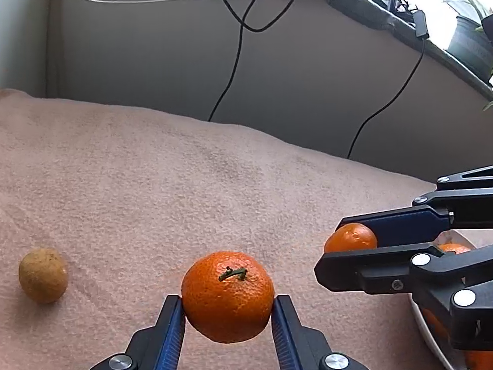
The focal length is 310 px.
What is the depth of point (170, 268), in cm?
17.6
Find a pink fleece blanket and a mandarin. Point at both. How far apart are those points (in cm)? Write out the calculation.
Pink fleece blanket: pixel (135, 172), depth ≈ 22.0 cm
Mandarin: pixel (227, 304), depth ≈ 10.5 cm
Difference across the image ≈ 9.6 cm
Depth difference = 22.0 - 10.5 = 11.5 cm
Total distance = √(difference across the image² + depth difference²) = √(9.6² + 11.5²) = 15.0 cm
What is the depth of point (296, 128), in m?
0.454
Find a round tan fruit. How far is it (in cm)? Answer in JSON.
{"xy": [42, 275], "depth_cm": 12.6}
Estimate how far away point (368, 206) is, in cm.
28.3
